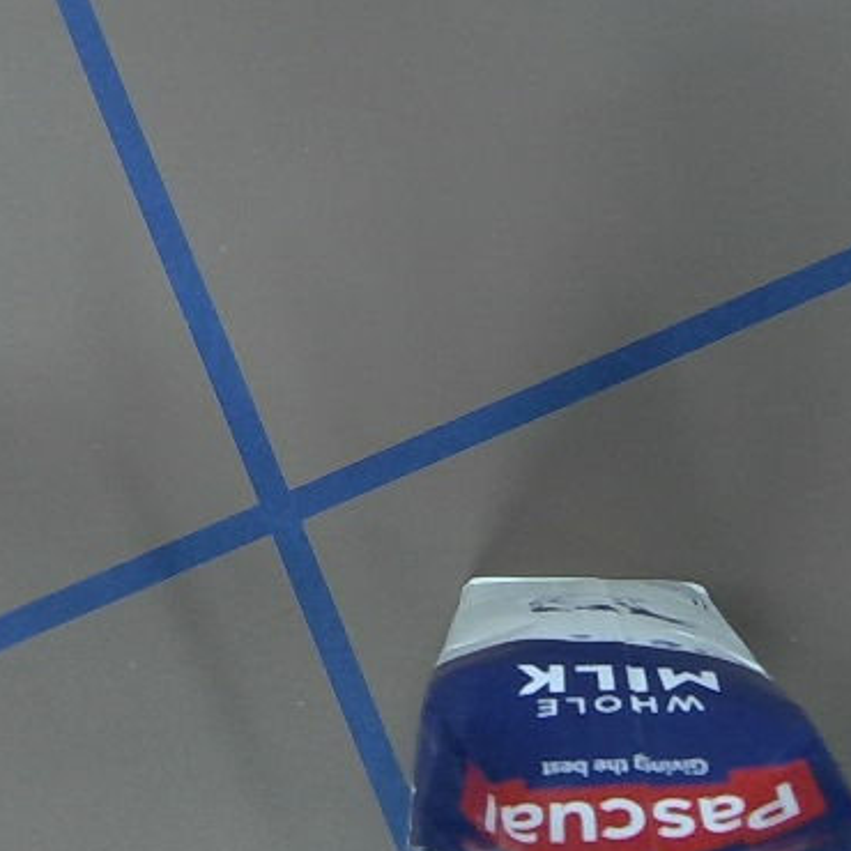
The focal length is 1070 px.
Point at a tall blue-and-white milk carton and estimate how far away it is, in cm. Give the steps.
Location: (645, 746)
Edges: (422, 719), (808, 719)
Apparent size = 808 - 422 = 386 px
Real size ≈ 7.1 cm
Depth = focal length * real size / apparent size = 1070 * 7.1 / 386 = 19.7 cm
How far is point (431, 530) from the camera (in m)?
0.33
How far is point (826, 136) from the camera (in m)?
0.34
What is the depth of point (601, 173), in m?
0.34
